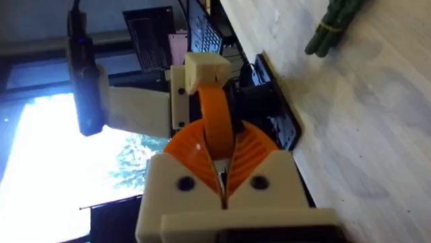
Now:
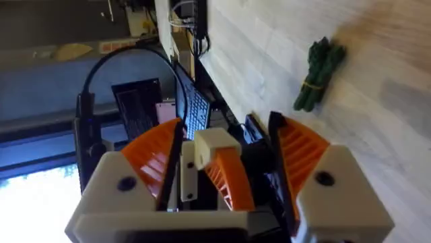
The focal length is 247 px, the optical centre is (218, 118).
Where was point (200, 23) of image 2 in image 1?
out of view
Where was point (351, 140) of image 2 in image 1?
[361, 93]
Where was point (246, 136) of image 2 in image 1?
[254, 77]
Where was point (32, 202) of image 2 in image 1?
[55, 122]
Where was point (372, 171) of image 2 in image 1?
[376, 128]
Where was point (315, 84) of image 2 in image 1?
[333, 26]
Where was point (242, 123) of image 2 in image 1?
[252, 64]
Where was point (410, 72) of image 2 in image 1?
out of view
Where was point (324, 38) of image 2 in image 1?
out of view
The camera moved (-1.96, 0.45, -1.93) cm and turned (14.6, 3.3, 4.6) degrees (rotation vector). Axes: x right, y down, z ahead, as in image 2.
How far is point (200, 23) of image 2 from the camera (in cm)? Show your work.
Match in image 1: out of view, so can't triangulate
Depth by eye ~ 82.6 cm
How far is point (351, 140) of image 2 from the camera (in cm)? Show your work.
Match in image 1: (361, 93)
Lens distortion: small
Corrected for the turn = (361, 93) rotated by (-14.6, -3.3, -4.6) degrees = (343, 145)
Parallax in x = 343 - 351 = -8 px, too small to triangulate
Depth by eye ~ 29.3 cm
